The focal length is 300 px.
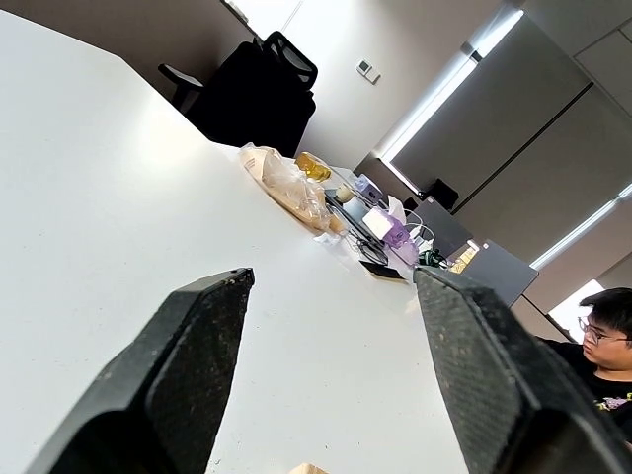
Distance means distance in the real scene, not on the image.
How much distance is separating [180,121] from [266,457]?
47.7cm

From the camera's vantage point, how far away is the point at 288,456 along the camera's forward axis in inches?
7.32

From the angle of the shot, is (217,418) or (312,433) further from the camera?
(312,433)

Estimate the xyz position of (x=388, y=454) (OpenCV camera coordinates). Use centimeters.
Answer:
(5.2, 16.6, 25.2)

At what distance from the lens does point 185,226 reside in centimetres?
28.2

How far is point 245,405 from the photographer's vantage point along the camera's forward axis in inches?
7.50

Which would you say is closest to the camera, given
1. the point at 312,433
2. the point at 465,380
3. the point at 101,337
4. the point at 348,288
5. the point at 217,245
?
the point at 465,380

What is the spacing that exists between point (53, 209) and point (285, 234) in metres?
0.271

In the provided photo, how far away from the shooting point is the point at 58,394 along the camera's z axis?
0.130 metres

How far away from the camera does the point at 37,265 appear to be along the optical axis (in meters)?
0.164

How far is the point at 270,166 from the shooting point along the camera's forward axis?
0.521m

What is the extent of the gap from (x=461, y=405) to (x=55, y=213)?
25.1 cm

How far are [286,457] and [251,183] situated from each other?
40.4cm

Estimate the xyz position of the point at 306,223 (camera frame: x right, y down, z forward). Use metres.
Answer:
(-0.034, -0.058, 0.534)

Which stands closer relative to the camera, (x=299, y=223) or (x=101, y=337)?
(x=101, y=337)

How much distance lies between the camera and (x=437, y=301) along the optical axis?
81mm

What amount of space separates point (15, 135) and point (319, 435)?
0.312m

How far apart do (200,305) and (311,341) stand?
0.233 m

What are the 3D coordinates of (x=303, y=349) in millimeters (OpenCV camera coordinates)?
(-20, 85, 273)

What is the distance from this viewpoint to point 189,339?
0.060m

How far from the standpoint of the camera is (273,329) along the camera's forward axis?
0.261 m

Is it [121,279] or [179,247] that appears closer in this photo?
[121,279]

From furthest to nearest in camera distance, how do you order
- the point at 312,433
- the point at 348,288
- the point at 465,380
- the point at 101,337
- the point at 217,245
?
the point at 348,288
the point at 217,245
the point at 312,433
the point at 101,337
the point at 465,380
